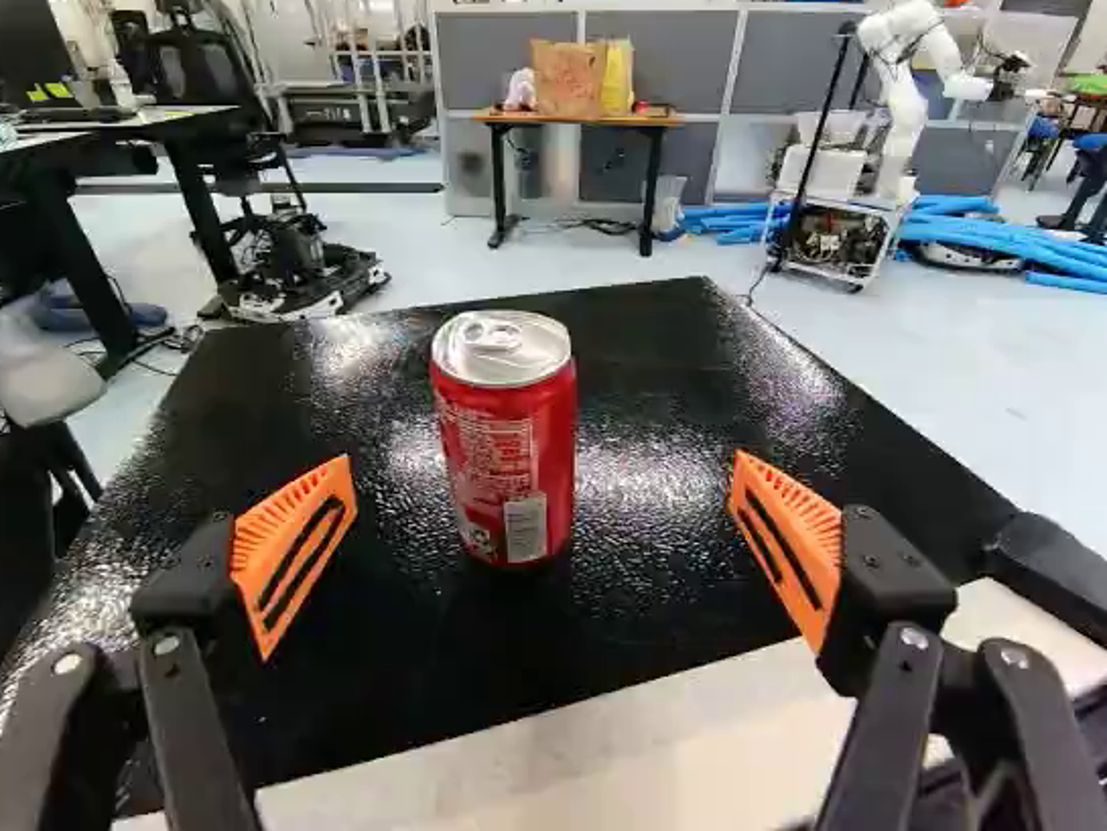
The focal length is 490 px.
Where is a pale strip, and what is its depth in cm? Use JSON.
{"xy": [685, 740], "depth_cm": 16.2}
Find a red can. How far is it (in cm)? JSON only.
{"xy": [504, 445], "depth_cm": 18.4}
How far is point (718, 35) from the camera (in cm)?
258.4
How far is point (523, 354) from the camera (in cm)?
18.5
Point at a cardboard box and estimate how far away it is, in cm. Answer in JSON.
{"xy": [567, 78], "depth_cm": 220.0}
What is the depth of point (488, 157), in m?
3.196
